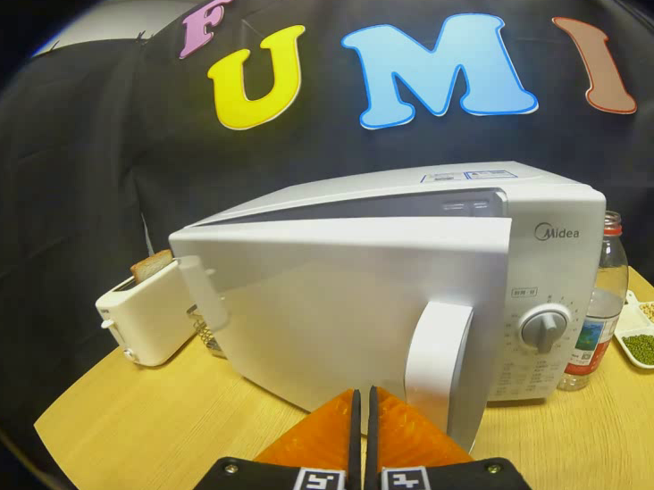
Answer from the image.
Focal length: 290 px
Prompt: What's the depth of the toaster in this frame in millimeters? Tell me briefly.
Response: Roughly 441 millimeters.

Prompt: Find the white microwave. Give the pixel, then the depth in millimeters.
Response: (549, 211), 138 millimeters

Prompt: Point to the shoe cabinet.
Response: I don't see any shoe cabinet in this image.

